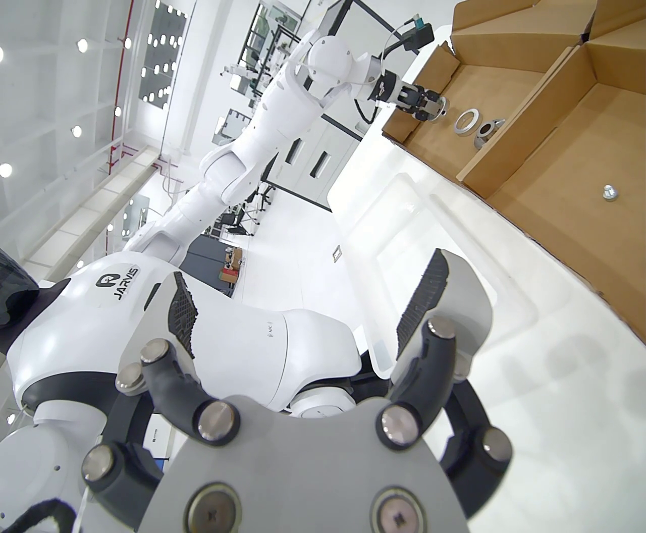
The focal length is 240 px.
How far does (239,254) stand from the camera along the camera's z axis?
17.545 ft

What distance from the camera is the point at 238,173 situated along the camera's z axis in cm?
50.4

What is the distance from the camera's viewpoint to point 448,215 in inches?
16.81

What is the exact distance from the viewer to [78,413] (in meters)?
0.306

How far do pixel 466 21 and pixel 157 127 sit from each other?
673.4cm

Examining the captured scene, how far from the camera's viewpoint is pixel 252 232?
5.232 meters

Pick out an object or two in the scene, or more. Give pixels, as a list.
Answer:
- small bolt (610, 191)

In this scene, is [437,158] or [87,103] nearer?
[437,158]

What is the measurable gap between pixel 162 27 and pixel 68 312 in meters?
6.567

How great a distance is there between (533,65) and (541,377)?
0.460m

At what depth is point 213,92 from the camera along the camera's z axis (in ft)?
16.509

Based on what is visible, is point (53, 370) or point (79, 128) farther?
point (79, 128)

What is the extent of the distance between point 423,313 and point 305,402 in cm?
47.6

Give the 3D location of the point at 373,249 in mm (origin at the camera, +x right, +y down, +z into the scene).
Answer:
(159, -21, 597)

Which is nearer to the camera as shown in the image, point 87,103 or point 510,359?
point 510,359

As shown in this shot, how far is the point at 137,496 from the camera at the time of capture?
0.050 m

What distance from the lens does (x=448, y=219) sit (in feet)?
1.379

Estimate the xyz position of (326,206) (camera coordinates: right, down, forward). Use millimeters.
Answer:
(84, -261, 1225)
